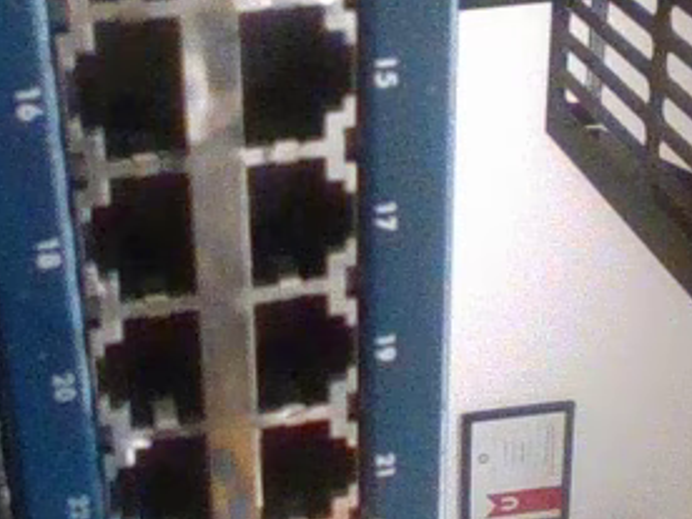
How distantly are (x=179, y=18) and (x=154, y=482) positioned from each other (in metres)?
0.05

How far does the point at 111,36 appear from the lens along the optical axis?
12.9 centimetres

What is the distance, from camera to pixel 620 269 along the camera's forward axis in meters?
3.18

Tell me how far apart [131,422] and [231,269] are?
1.9 cm

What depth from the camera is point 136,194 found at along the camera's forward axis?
13.7cm

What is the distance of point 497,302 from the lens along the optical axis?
3.17m

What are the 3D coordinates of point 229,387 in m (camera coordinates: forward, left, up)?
(0.146, 0.011, -0.012)

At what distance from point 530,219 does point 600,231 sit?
6.28 inches

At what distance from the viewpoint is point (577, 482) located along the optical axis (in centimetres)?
350.1

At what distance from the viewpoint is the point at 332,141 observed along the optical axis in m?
0.14

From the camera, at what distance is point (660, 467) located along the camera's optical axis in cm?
353.4

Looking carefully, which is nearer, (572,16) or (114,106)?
(114,106)

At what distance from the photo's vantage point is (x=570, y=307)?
10.532 ft

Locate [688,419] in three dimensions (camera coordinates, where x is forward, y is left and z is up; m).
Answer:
(3.465, -0.776, -0.364)

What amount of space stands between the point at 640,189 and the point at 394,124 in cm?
37.9

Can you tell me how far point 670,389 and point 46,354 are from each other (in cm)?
336.0

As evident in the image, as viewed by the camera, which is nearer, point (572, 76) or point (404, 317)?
point (404, 317)

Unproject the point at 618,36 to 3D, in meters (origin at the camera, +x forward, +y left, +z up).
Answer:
(0.520, -0.091, 0.074)

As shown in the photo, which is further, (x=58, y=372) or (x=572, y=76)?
(x=572, y=76)

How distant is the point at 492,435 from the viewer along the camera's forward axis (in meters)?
3.42

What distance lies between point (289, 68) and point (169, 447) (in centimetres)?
4.1
